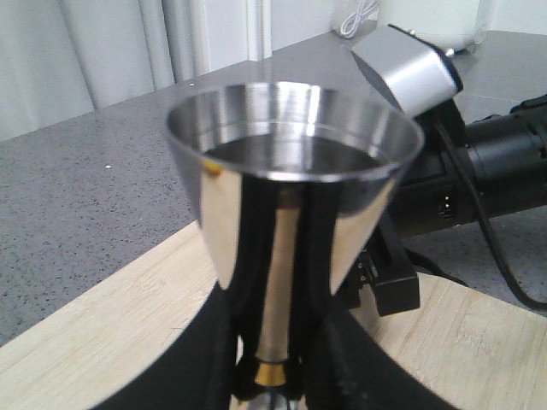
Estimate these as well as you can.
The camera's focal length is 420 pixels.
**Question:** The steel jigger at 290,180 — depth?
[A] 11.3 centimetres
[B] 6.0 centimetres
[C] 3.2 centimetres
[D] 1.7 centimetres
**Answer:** [B]

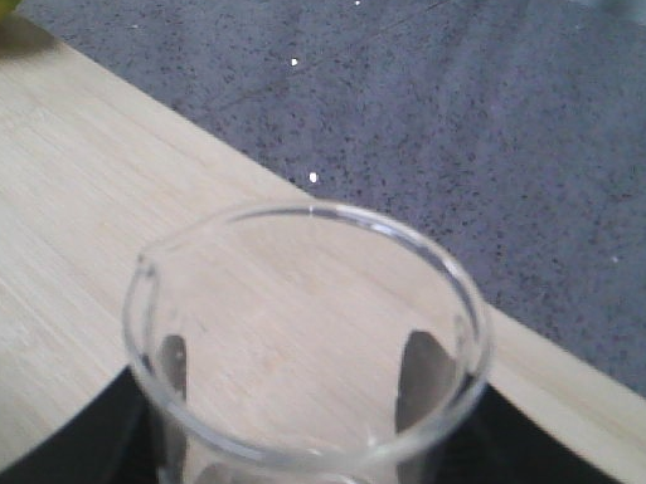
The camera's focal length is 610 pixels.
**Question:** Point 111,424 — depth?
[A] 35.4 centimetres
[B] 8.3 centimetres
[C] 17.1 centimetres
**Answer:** [B]

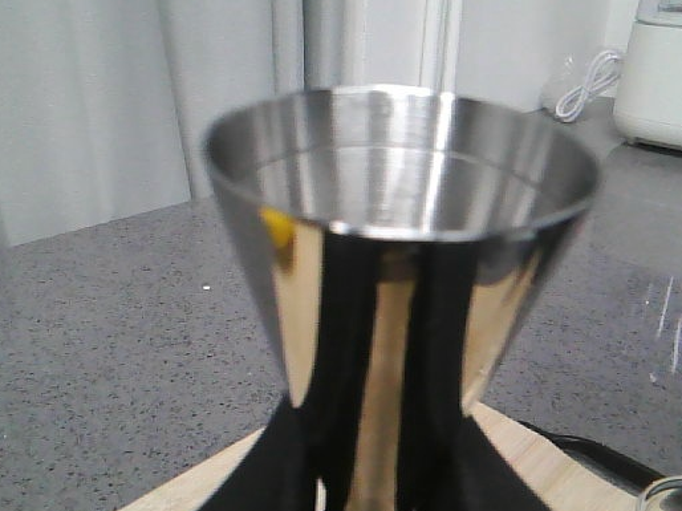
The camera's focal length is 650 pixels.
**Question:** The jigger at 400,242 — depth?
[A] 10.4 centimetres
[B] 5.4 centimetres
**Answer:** [B]

